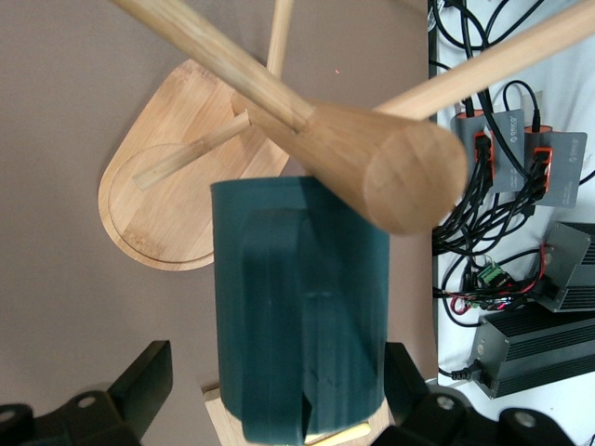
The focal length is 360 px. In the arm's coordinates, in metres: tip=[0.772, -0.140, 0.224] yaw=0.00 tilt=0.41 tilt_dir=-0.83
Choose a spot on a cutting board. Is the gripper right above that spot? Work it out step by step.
Cutting board: pixel (160, 225)
Where the gripper would land: (277, 363)
Error right in the picture ≈ -0.065 m
Error up in the picture ≈ -0.008 m, after correcting for the viewing angle (in raw pixels, the point is above the landing spot)
Picture right, in the arm's axes = (cos(yaw), sin(yaw)) = (cos(0.00), sin(0.00)) = (1.000, 0.000)
Picture up, in the arm's axes = (-sin(yaw), cos(yaw)) = (0.000, 1.000)
Move = error right * picture right + error up * picture up = -0.065 * (1.000, 0.000) + (-0.008) * (0.000, 1.000) = (-0.065, -0.008) m
Target = tip + move = (0.772, -0.140) + (-0.065, -0.008) = (0.707, -0.148) m
Length of the move = sqrt((-0.065)^2 + (-0.008)^2) = 0.065 m
Lined up (within 0.02 m)? 0.065 >= 0.02, so no
